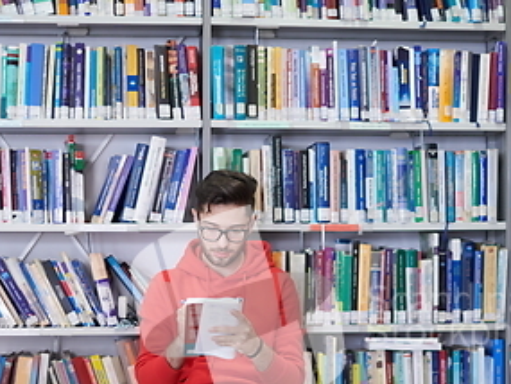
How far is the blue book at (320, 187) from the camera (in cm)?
387.5
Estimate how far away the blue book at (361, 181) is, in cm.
389.5
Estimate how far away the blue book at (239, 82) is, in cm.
381.1
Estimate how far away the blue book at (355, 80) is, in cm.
386.3
